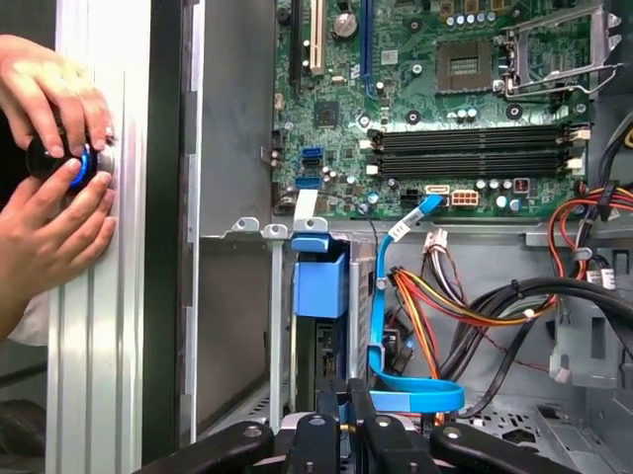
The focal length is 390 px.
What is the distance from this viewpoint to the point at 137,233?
404 mm

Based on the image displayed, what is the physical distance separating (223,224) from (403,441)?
20.4 centimetres

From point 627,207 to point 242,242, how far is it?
0.26 metres

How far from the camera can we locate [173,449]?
0.627ft

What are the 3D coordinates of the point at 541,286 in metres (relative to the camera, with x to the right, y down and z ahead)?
(0.142, 0.028, 0.244)

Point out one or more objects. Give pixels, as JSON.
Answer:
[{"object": "blue flat cable", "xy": [381, 326]}]

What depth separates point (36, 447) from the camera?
0.82 metres

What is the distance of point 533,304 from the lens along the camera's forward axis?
0.860 ft

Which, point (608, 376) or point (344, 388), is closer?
point (344, 388)

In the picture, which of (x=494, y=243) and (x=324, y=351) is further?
(x=494, y=243)

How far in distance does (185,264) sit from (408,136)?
0.664 feet

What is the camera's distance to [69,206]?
15.08 inches

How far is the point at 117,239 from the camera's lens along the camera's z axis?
0.41 meters

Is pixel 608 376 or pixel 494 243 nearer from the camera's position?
pixel 608 376

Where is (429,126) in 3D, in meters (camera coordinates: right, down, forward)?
(0.090, -0.092, 0.311)

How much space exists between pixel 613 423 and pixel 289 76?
0.34m

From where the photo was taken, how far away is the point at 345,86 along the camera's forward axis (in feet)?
1.08

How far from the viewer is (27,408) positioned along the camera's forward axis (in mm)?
878
